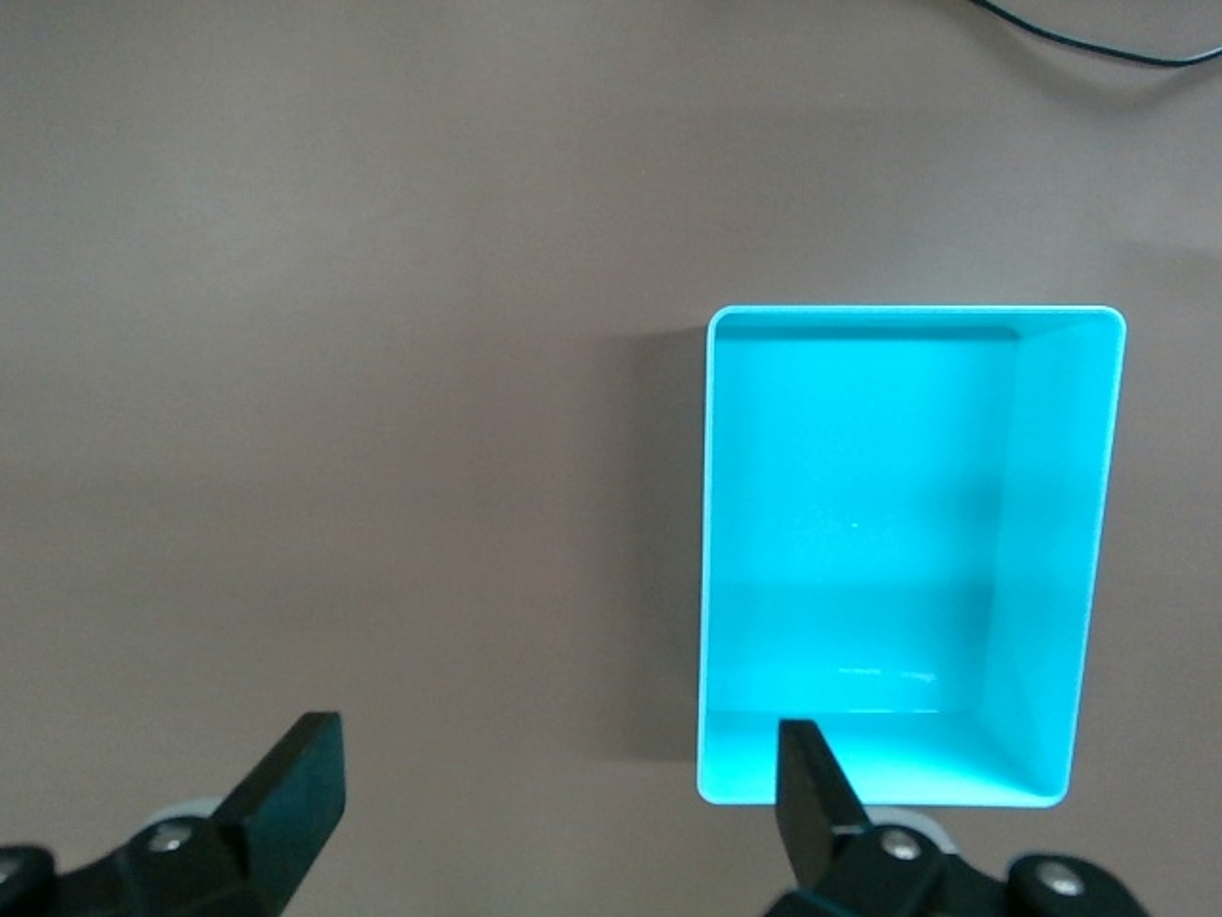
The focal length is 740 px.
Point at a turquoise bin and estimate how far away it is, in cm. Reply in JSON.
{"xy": [905, 457], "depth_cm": 54.2}
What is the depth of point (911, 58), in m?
0.489
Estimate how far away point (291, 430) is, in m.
0.546
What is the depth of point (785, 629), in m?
0.569
